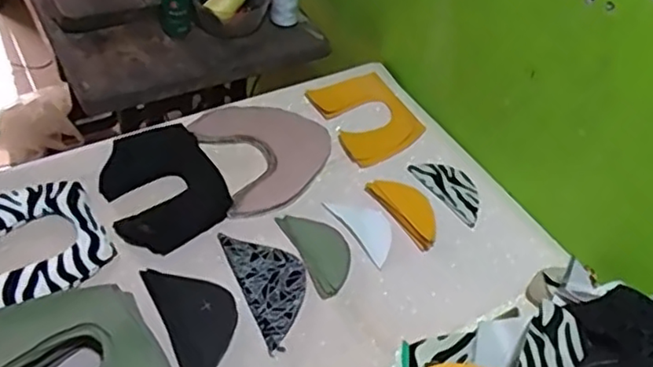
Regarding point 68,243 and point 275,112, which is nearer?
point 68,243

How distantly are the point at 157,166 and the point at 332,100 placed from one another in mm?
259

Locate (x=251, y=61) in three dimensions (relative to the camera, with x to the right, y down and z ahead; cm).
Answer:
(-11.6, -18.9, 96.9)

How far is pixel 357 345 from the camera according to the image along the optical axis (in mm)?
651

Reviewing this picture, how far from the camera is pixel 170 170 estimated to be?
77.4 cm

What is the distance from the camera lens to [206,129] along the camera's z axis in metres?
0.814

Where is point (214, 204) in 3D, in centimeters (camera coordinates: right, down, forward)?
(-12.9, 2.3, 74.8)

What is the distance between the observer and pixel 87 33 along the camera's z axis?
3.094ft

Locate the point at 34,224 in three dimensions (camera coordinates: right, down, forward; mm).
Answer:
(-319, 43, 717)

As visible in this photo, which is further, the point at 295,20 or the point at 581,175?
the point at 295,20

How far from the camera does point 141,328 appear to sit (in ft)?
2.037

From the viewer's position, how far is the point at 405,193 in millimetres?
777

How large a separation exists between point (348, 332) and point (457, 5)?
0.418m

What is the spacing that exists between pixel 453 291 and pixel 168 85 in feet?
1.636

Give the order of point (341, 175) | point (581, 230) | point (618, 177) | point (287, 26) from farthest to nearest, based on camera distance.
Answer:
point (287, 26) > point (341, 175) > point (581, 230) > point (618, 177)

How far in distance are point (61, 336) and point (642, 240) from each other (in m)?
0.578

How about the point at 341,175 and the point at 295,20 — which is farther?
the point at 295,20

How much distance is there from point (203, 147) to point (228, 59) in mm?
203

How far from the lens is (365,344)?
0.651 metres

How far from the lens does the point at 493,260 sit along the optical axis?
73.7 cm

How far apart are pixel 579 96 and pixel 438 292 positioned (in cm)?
26.5

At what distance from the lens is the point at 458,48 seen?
0.800 metres

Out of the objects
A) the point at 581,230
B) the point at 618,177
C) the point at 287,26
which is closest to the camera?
the point at 618,177
